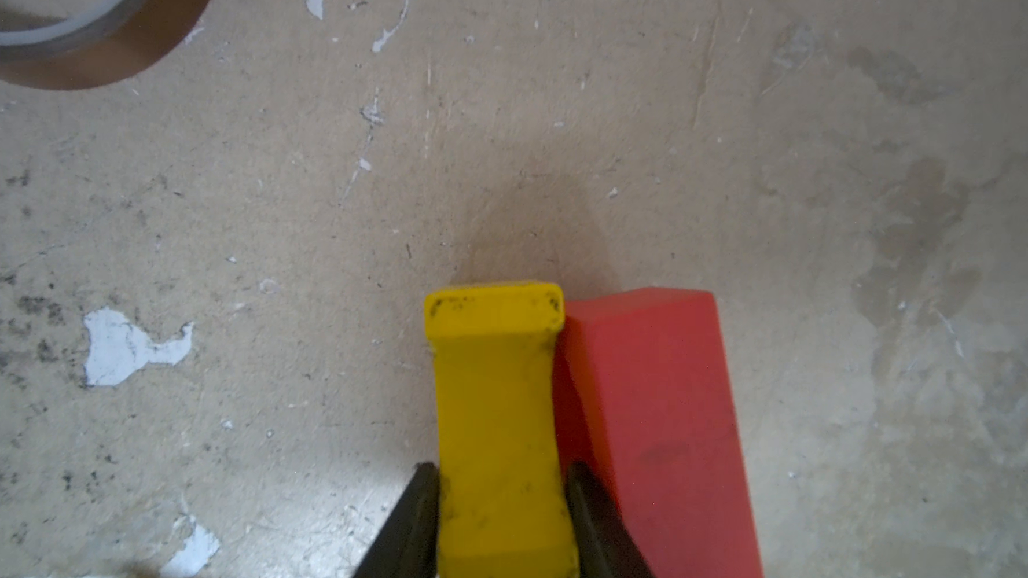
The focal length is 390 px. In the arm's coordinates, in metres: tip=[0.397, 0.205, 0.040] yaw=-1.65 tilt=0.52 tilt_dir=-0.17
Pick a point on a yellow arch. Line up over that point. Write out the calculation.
Yellow arch: at (499, 400)
Spot straight below the gripper: (496, 487)
Gap right in the image ≈ 0.000 m
Gap up in the image ≈ 0.022 m
Image right, in the arm's axes = (cos(yaw), sin(yaw)) = (cos(-1.65), sin(-1.65)) = (-0.079, -0.997)
Image up, in the arm's axes = (-sin(yaw), cos(yaw)) = (0.997, -0.079)
Move = gap right × image right + gap up × image up = 0.000 × (-0.079, -0.997) + 0.022 × (0.997, -0.079) = (0.022, -0.002) m
Goal = tip + move = (0.397, 0.205) + (0.022, -0.002) = (0.419, 0.203) m
Length of the move = √(0.022² + (-0.002)²) = 0.022 m
Already lined up (within 0.02 m)? 0.022 ≥ 0.02, so no
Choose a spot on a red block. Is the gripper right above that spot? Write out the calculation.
Red block: at (655, 430)
Spot straight below the gripper: (496, 487)
Gap right in the image ≈ 0.032 m
Gap up in the image ≈ 0.019 m
Image right, in the arm's axes = (cos(yaw), sin(yaw)) = (cos(-1.65), sin(-1.65)) = (-0.079, -0.997)
Image up, in the arm's axes = (-sin(yaw), cos(yaw)) = (0.997, -0.079)
Move = gap right × image right + gap up × image up = 0.032 × (-0.079, -0.997) + 0.019 × (0.997, -0.079) = (0.016, -0.033) m
Goal = tip + move = (0.397, 0.205) + (0.016, -0.033) = (0.413, 0.172) m
Length of the move = √(0.016² + (-0.033)²) = 0.037 m
Lined up (within 0.02 m)? 0.037 ≥ 0.02, so no
